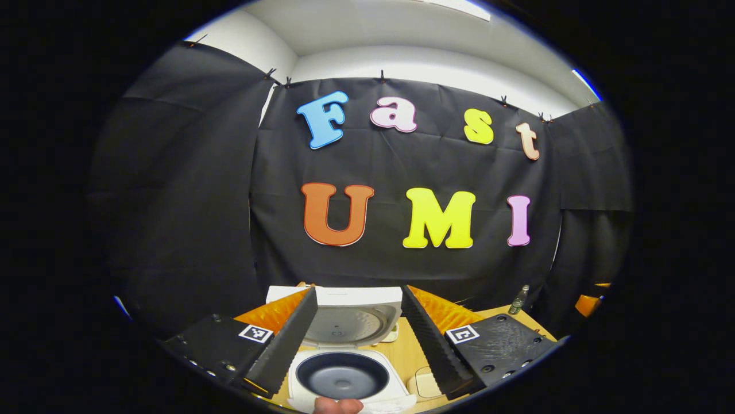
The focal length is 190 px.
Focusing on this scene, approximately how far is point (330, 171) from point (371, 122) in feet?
1.087

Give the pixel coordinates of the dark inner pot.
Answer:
(343, 375)

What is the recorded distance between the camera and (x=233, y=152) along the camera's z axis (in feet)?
1.941

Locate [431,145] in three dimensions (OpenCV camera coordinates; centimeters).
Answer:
(30.9, -33.9, 77.5)

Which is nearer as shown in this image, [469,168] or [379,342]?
[379,342]

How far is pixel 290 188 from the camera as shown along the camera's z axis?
2.534 ft

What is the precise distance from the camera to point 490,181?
74.2 centimetres

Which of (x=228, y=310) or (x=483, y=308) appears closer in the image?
(x=228, y=310)

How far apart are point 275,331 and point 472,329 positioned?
103 millimetres

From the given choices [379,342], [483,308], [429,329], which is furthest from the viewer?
[483,308]

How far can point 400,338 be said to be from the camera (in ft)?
1.544

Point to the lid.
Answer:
(350, 315)

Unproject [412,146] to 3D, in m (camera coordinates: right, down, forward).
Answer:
(0.215, -0.326, 0.779)

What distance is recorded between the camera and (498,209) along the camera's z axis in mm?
718

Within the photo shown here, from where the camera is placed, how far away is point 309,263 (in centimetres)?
74.9

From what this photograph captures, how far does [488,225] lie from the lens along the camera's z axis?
72.4 cm

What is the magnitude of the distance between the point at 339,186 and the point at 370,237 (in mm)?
283

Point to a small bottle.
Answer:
(518,299)

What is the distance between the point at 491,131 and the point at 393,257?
2.983ft

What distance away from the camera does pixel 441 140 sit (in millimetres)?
776

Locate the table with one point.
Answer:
(405, 356)
